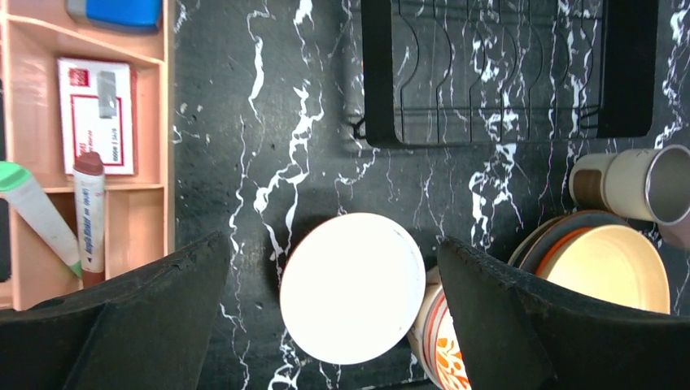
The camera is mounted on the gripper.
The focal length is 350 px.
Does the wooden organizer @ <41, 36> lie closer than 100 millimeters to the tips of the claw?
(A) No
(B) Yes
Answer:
A
